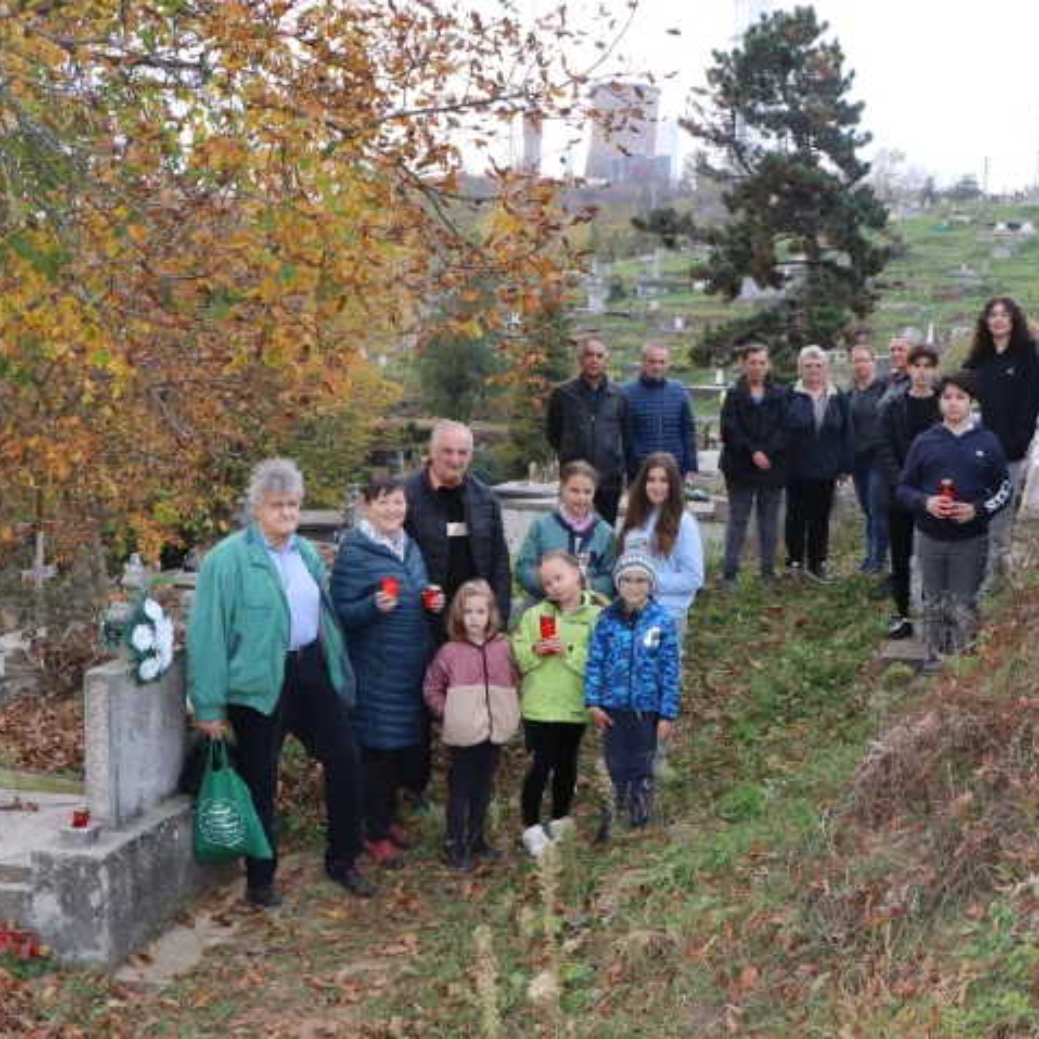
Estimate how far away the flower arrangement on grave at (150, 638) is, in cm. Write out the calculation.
Edges: (141, 595), (161, 676)
Physical span: about 34.1 cm
Span in the image = sqrt((161 - 141)^2 + (676 - 595)^2) = 83 px
Focal length: about 1380 px
Distance from the camera = focal length * physical span / span in the image = 1380 * 34.1 / 83 = 567.0 cm
